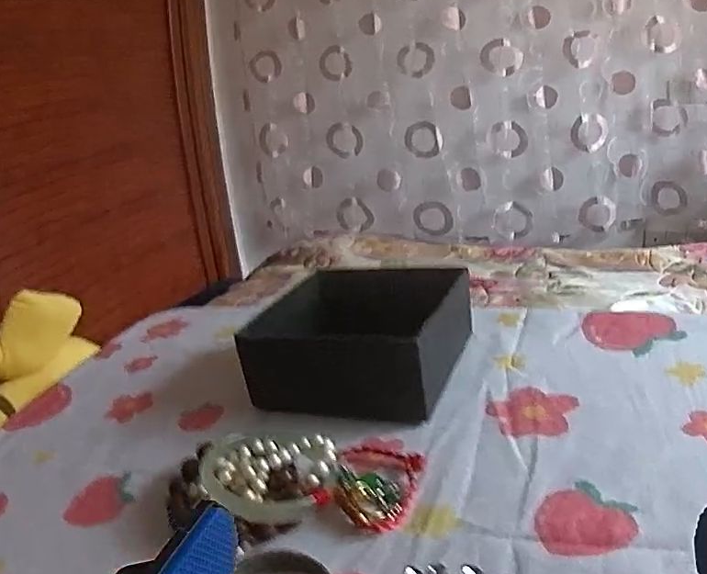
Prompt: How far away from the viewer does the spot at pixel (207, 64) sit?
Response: approximately 231.1 centimeters

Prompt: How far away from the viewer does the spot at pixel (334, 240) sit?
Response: approximately 160.1 centimeters

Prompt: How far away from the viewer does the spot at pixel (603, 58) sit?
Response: approximately 182.4 centimeters

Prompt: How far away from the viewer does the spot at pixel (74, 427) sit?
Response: approximately 40.3 centimeters

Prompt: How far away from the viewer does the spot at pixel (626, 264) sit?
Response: approximately 127.1 centimeters

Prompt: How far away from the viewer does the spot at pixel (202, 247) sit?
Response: approximately 150.6 centimeters

